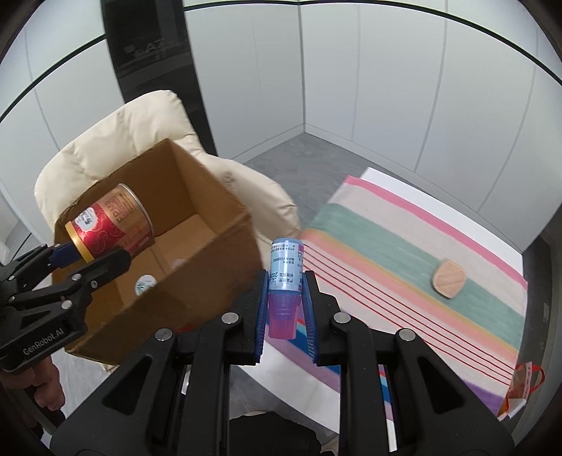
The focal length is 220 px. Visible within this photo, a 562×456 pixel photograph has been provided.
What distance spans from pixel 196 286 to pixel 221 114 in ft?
3.574

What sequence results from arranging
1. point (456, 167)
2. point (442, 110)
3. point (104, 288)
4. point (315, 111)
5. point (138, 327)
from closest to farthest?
point (138, 327)
point (104, 288)
point (442, 110)
point (456, 167)
point (315, 111)

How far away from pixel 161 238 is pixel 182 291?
30.7cm

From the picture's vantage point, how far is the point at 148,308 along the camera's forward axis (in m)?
0.184

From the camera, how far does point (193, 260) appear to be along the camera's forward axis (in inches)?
7.91

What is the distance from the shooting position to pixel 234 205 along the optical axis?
271mm

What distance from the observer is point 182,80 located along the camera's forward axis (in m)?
0.789

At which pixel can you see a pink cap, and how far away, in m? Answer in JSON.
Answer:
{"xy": [283, 317], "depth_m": 0.110}

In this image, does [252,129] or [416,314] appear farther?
[252,129]

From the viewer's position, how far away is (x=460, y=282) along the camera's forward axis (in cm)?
27.4

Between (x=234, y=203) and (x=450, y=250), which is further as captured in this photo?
(x=450, y=250)

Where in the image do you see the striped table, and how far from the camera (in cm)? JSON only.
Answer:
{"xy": [439, 246], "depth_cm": 36.5}

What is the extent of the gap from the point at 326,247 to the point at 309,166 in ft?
3.307

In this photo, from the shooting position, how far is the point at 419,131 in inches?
36.30

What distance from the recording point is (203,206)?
0.437 m

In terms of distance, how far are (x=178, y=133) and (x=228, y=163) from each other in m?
0.203

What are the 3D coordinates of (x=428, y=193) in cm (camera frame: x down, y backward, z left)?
(-17.1, -108.6, -88.8)

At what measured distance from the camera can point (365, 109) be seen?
110.2cm

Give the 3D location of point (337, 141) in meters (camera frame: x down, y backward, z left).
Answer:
(-0.563, -1.427, -0.395)
